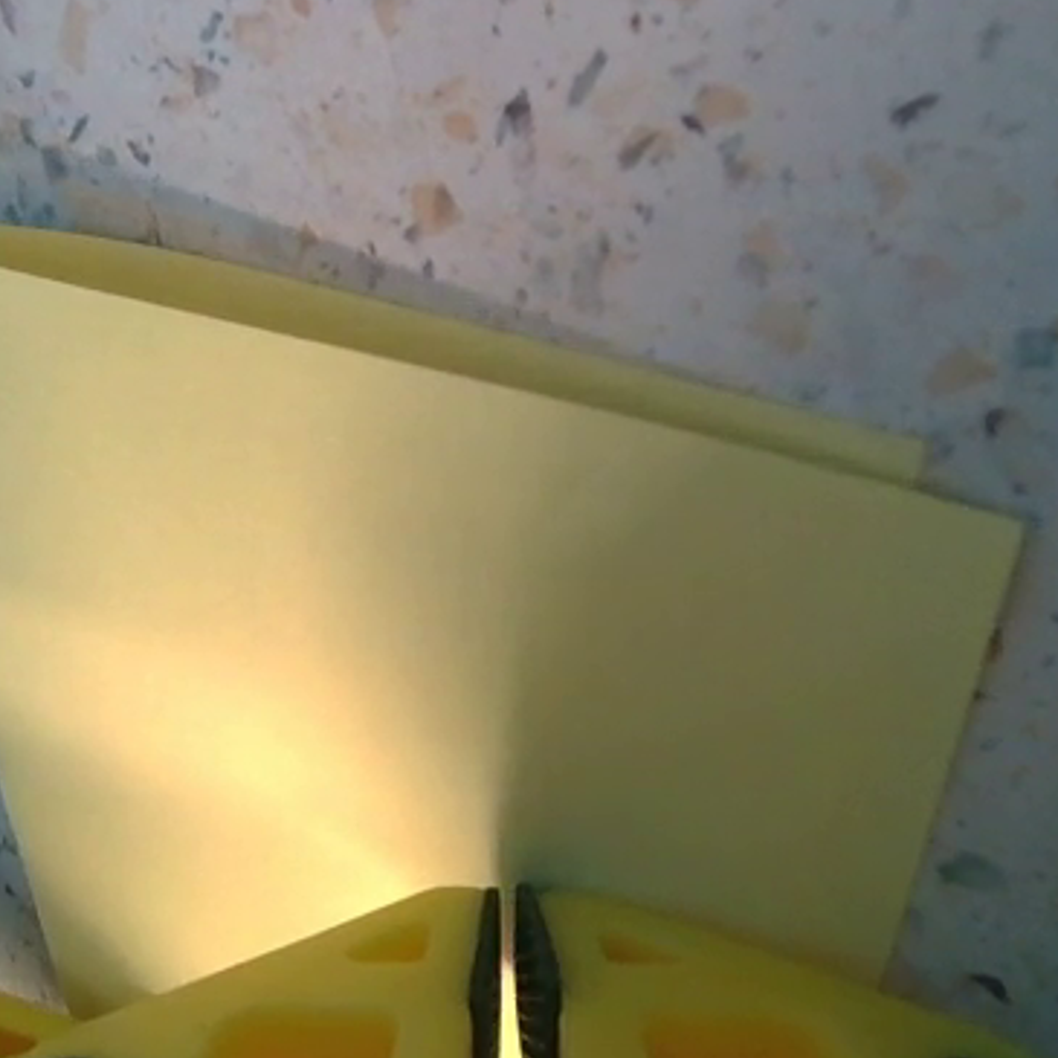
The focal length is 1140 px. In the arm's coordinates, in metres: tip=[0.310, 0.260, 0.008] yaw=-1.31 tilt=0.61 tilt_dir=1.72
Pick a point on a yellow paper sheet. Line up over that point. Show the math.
Yellow paper sheet: at (340, 627)
Spot straight below the gripper: (513, 943)
Gap right in the picture ~ -0.015 m
Gap up in the picture ~ 0.026 m
Picture right, in the arm's axes = (cos(yaw), sin(yaw)) = (cos(-1.31), sin(-1.31)) = (0.258, -0.966)
Picture up, in the arm's axes = (-sin(yaw), cos(yaw)) = (0.966, 0.258)
Move = gap right * picture right + gap up * picture up = -0.015 * (0.258, -0.966) + 0.026 * (0.966, 0.258) = (0.021, 0.021) m
Goal = tip + move = (0.310, 0.260) + (0.021, 0.021) = (0.331, 0.281) m
Length of the move = sqrt(0.021**2 + 0.021**2) = 0.030 m
Already lined up (within 0.02 m)? 0.030 >= 0.02, so no
